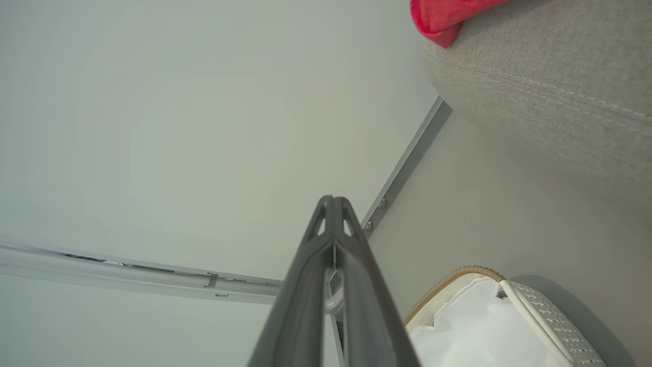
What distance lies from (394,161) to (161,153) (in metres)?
0.611

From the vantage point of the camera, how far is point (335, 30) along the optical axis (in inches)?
20.83

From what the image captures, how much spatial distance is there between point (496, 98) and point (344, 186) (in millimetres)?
539

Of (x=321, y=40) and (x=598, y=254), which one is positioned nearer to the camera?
(x=598, y=254)

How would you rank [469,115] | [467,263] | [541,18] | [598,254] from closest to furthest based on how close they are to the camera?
[541,18], [469,115], [598,254], [467,263]

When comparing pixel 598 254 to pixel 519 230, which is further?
pixel 519 230

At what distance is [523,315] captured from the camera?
279 mm

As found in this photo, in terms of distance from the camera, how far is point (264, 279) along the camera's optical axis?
2.940ft

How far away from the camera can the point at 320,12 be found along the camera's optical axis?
50.9 cm

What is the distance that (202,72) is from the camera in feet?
1.725

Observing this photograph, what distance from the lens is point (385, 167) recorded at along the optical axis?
733 mm

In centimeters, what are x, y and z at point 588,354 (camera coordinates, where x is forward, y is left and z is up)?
(27.4, -31.2, -20.3)

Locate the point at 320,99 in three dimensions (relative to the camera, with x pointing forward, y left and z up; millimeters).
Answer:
(601, 14, 202)

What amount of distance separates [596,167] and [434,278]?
1.664 ft

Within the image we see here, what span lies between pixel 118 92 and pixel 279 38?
1.174 feet

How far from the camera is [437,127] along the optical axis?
71.6cm

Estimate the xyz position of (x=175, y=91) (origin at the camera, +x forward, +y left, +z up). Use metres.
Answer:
(0.533, 0.326, 0.200)

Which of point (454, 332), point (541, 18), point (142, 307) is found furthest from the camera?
point (142, 307)

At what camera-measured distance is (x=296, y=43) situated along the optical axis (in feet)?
1.742

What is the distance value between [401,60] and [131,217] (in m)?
0.812

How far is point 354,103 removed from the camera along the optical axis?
61.8cm

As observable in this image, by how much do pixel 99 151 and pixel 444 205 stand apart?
2.757 feet

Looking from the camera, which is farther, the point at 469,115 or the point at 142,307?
the point at 142,307
